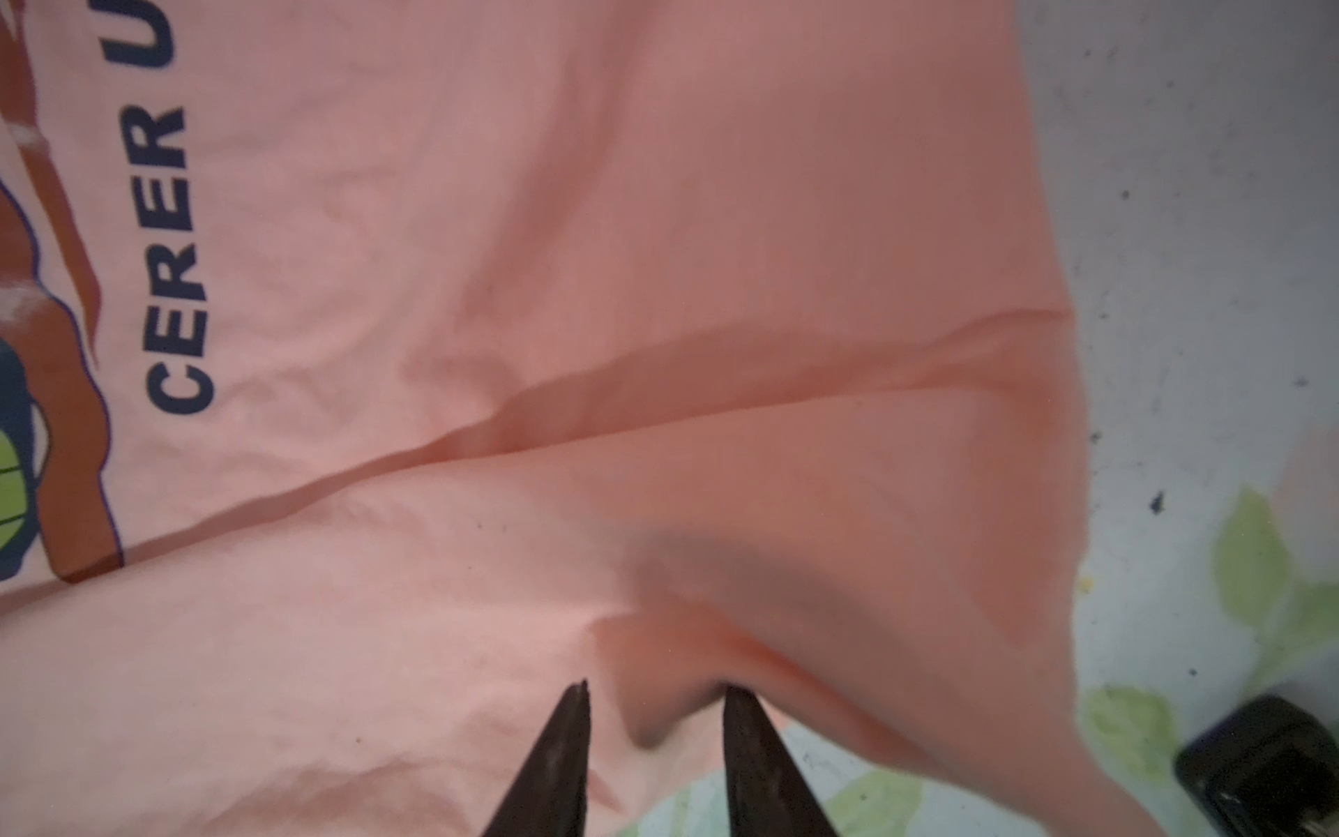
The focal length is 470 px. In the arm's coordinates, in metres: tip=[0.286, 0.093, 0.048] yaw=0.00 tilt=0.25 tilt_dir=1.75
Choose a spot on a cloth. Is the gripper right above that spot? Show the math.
Cloth: at (537, 338)
Spot straight below the gripper: (658, 605)
Gap right in the picture ≈ -0.030 m
Gap up in the picture ≈ 0.066 m
Picture right, in the arm's axes = (cos(yaw), sin(yaw)) = (cos(0.00), sin(0.00)) = (1.000, 0.000)
Picture up, in the arm's axes = (-sin(yaw), cos(yaw)) = (0.000, 1.000)
Move = gap right × picture right + gap up × picture up = -0.030 × (1.000, 0.000) + 0.066 × (0.000, 1.000) = (-0.030, 0.066) m
Target = tip + move = (0.286, 0.093) + (-0.030, 0.066) = (0.256, 0.159) m
Length of the move = √((-0.030)² + 0.066²) = 0.072 m
Lined up (within 0.02 m)? 0.072 ≥ 0.02, so no
